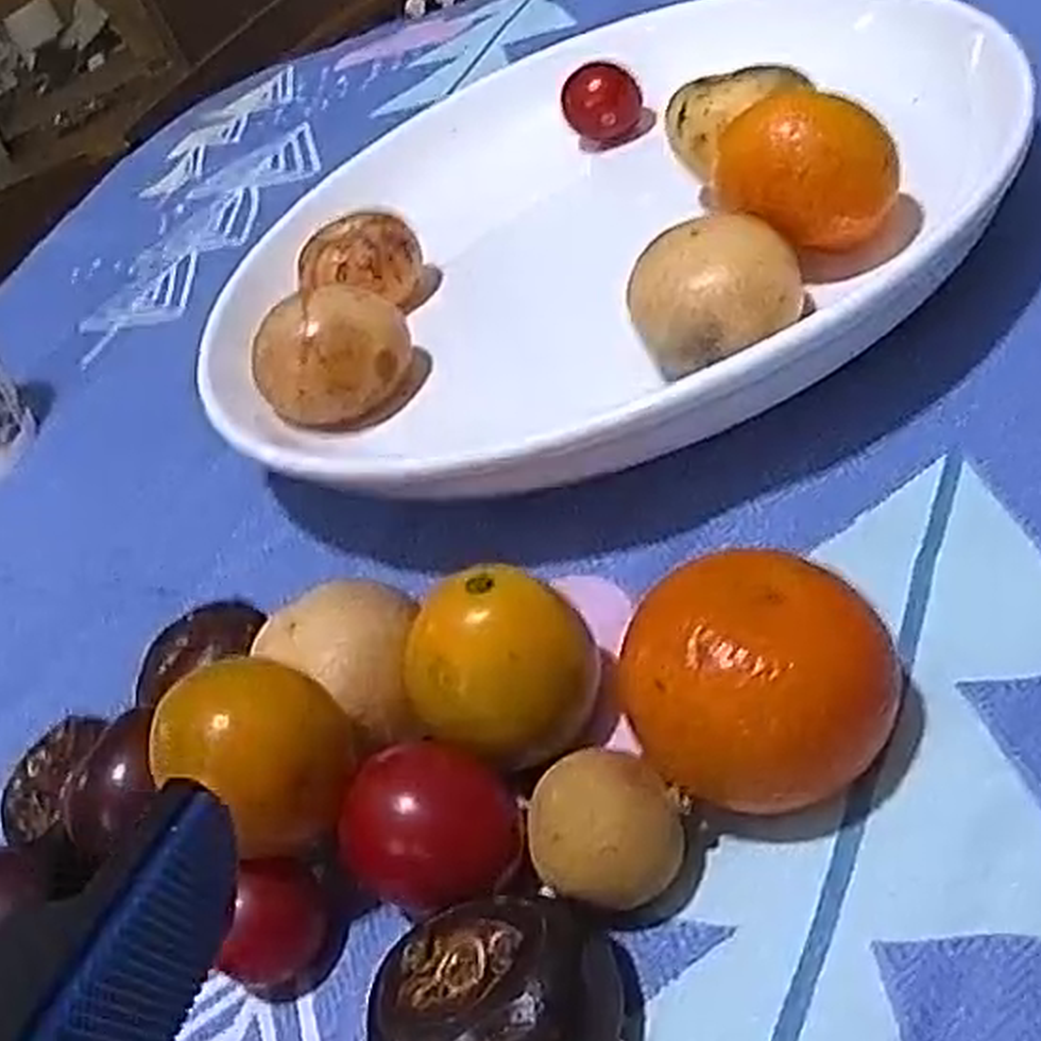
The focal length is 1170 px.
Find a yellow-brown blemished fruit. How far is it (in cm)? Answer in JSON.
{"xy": [609, 837], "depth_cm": 18.0}
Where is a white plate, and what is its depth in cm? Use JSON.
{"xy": [546, 386], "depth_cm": 30.7}
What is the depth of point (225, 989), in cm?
20.5
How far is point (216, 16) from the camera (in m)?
1.24
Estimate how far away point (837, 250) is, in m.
0.30
